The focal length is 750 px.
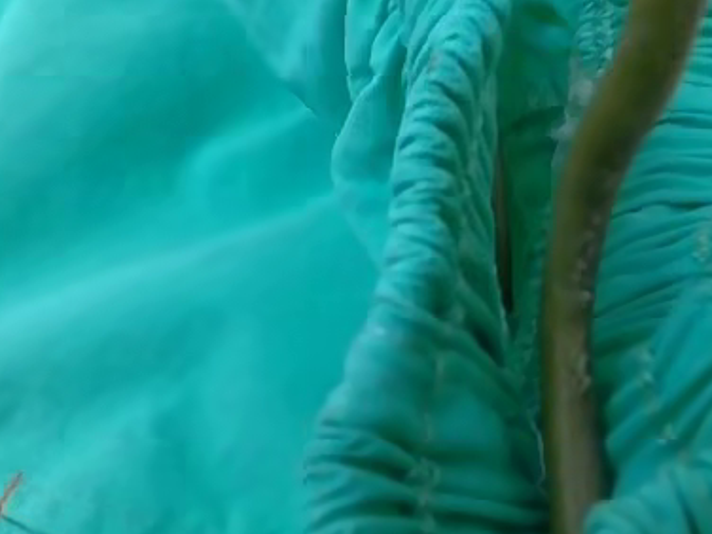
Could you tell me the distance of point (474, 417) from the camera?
8.3 centimetres

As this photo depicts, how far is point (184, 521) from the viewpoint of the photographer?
125 mm

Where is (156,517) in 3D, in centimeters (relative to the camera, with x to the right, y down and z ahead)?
(-3.3, 4.2, 12.7)

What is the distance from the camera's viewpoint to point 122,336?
143mm

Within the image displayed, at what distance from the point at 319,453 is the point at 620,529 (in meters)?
0.032

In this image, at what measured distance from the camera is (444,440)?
82 millimetres

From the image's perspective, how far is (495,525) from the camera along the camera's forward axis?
0.080 metres

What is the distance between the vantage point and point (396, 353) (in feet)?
0.272

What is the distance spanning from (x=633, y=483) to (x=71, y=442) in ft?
0.341

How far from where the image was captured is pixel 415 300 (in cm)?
8.3

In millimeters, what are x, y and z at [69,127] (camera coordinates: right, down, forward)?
(-63, -31, 170)

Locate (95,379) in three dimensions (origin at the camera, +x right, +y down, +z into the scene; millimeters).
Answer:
(-49, 21, 144)

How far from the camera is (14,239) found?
0.169 meters

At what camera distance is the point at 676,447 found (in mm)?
78
